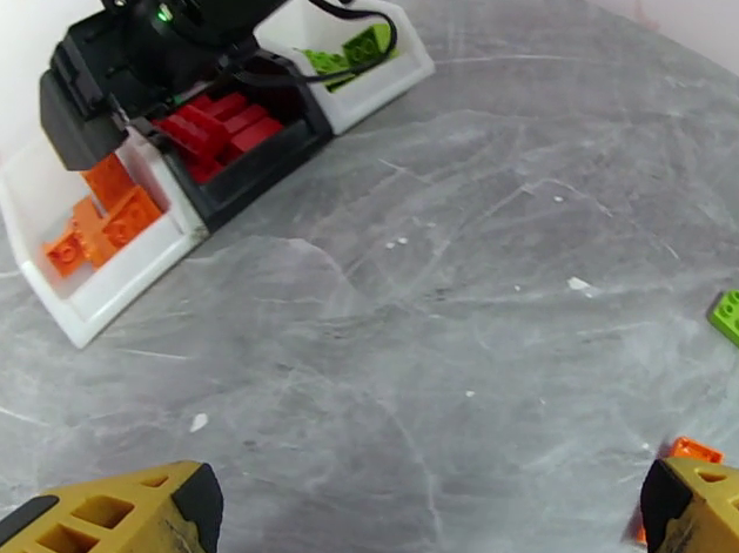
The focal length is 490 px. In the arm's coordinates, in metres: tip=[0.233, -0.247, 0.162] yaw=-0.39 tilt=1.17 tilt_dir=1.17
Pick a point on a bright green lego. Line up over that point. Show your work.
Bright green lego: at (737, 317)
Where the gripper would land: (432, 550)
Error right in the picture ≈ 0.207 m
Error up in the picture ≈ 0.125 m
Picture right, in the arm's axes = (cos(yaw), sin(yaw)) = (cos(-0.39), sin(-0.39)) = (0.925, -0.380)
Picture up, in the arm's axes = (-sin(yaw), cos(yaw)) = (0.380, 0.925)
Move = error right · picture right + error up · picture up = 0.207 · (0.925, -0.380) + 0.125 · (0.380, 0.925) = (0.239, 0.037) m
Goal = tip + move = (0.233, -0.247) + (0.239, 0.037) = (0.472, -0.210) m
Length of the move = √(0.239² + 0.037²) = 0.242 m
Lined up before moving (within 0.02 m)? 0.242 ≥ 0.02, so no
